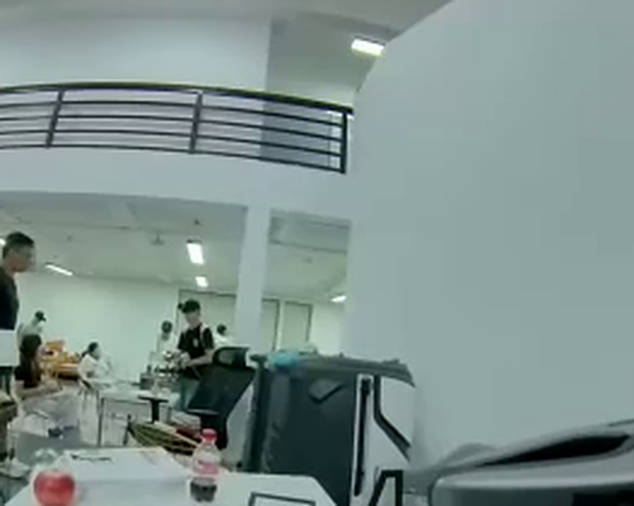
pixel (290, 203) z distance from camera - 3.36 meters
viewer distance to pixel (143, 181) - 3.13 meters
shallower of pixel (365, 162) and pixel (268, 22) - pixel (365, 162)
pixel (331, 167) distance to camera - 3.77 meters
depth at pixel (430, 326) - 1.95 meters
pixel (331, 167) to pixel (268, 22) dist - 2.02 meters
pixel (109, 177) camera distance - 3.08 meters
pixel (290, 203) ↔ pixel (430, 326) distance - 1.83 meters
